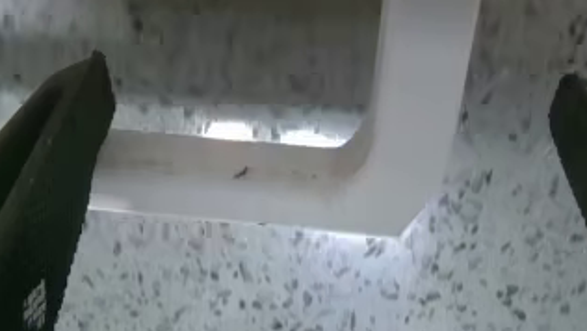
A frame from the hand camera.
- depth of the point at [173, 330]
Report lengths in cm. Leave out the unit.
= 17.4
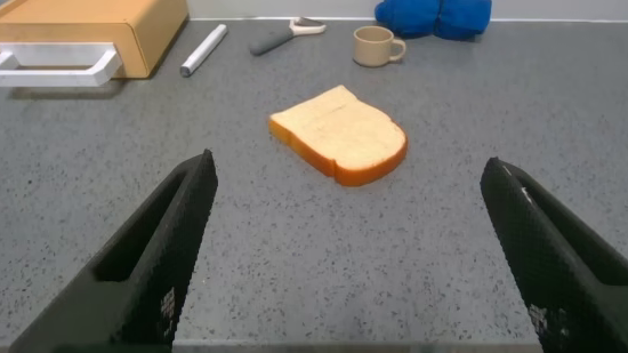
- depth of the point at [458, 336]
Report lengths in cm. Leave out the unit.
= 25.3
